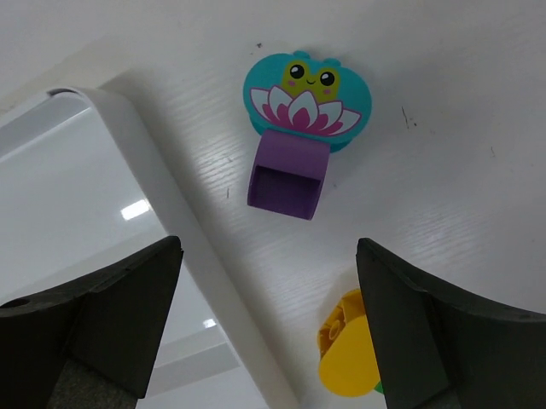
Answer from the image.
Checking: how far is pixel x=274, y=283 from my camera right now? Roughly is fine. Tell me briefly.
Depth: 226 millimetres.
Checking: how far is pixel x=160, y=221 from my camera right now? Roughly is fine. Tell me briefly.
Depth: 178 millimetres.
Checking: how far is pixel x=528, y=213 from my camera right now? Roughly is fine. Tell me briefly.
Depth: 200 millimetres.
